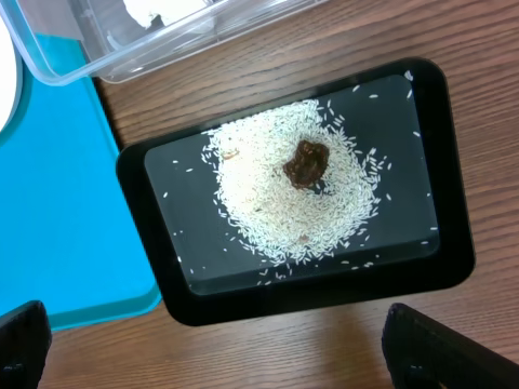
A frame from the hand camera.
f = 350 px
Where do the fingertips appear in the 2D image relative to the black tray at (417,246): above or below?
below
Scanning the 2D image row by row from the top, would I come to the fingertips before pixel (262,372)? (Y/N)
Y
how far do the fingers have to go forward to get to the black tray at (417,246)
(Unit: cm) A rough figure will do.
approx. 20 centimetres
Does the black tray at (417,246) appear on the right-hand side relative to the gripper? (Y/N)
Y
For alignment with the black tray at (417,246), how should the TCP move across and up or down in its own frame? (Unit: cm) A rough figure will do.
18 centimetres to the right, then 11 centimetres down
